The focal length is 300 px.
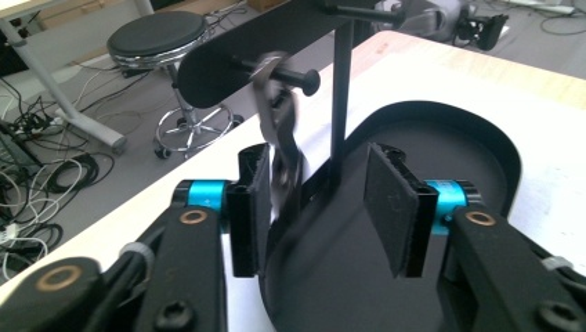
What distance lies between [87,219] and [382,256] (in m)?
1.194

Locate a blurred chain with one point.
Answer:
[279, 148]

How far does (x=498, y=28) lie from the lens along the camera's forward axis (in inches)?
65.76

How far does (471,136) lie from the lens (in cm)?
32.9

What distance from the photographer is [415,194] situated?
0.078 m

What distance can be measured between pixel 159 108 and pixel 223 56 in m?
1.605

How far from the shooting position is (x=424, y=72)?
45.5 cm

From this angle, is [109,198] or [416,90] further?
[109,198]

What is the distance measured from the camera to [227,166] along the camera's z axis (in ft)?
1.143

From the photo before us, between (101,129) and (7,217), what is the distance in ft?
1.569

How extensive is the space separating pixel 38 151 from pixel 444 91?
5.551 ft

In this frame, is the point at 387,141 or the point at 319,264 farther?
the point at 387,141

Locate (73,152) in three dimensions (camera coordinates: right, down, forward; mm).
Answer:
(-996, -60, 1352)

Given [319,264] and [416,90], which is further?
[416,90]

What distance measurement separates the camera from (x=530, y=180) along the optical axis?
30.1 centimetres

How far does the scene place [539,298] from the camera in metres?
0.050

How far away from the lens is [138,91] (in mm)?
1676

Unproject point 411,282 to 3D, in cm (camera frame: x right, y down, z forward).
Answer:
(9.3, 9.2, 23.6)
